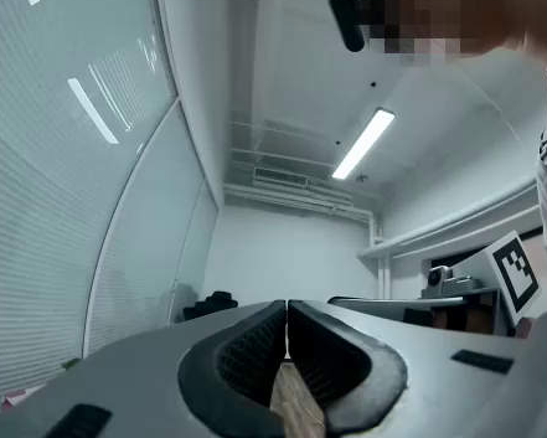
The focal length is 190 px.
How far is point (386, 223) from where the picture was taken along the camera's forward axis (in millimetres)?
3208

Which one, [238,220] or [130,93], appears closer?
[130,93]

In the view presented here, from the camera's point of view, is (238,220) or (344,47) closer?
(344,47)

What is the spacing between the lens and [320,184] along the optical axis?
3.35m

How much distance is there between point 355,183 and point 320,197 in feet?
2.68

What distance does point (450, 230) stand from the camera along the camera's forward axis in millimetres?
1823

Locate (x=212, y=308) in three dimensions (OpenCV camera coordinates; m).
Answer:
(-0.742, 1.087, 2.120)

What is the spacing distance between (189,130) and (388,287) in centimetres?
362.7

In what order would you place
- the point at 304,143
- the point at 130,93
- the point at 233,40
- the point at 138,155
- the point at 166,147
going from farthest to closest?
the point at 304,143, the point at 233,40, the point at 166,147, the point at 138,155, the point at 130,93

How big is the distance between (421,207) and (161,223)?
335.9 centimetres

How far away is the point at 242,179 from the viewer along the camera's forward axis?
340.3cm

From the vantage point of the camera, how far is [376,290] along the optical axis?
10.512 ft

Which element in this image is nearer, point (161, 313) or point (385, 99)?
point (161, 313)

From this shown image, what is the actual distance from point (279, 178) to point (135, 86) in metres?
2.37

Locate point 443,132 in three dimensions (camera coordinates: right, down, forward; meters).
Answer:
(2.405, -1.215, 1.888)

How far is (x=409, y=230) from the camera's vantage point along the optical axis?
2.60 metres

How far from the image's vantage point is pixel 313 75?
1.75 meters

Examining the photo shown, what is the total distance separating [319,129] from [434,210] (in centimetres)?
208.0

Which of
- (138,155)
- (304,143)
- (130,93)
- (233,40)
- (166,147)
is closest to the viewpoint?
(130,93)

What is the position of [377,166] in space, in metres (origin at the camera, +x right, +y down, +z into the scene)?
(1.796, -0.892, 2.863)

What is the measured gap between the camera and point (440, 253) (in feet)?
6.83

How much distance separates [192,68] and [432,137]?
3063 millimetres

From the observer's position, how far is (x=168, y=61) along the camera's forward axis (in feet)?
2.77
